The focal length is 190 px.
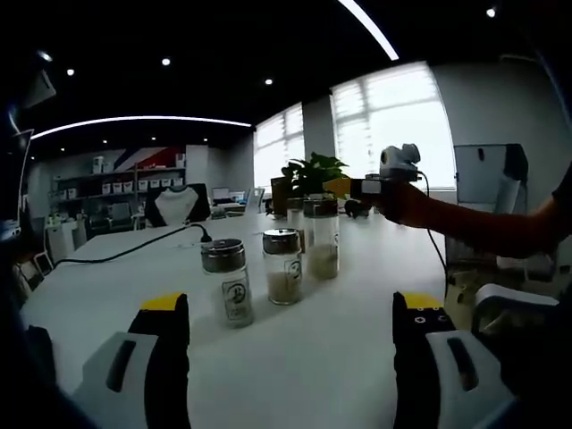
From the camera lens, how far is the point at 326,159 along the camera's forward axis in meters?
0.99

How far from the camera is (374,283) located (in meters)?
0.24

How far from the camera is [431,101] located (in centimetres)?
150.9

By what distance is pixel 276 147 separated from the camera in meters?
3.75

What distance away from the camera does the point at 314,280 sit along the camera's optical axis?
0.906 feet

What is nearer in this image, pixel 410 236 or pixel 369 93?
pixel 410 236

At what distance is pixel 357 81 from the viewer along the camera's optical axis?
2.22 meters

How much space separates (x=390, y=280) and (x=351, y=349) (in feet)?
0.51

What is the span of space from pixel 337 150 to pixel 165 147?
14.442ft

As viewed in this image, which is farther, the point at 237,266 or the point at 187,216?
the point at 187,216

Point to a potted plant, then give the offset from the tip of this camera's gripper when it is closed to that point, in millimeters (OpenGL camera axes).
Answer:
[313, 175], offset (118, 258, -887)

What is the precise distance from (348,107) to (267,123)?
2080 millimetres

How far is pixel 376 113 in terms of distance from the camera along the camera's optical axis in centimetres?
211.6

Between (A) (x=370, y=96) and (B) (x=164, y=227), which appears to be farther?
(A) (x=370, y=96)

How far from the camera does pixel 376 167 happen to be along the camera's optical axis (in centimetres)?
226.2

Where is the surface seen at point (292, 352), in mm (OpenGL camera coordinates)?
(1, -119, -129)

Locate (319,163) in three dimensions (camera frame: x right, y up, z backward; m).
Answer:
(0.154, 0.283, -1.023)

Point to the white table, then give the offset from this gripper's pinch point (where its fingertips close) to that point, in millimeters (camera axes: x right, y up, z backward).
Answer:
[296,357], offset (6, -69, 2)

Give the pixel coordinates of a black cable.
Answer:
(133, 250)

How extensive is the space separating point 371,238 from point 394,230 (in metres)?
0.14
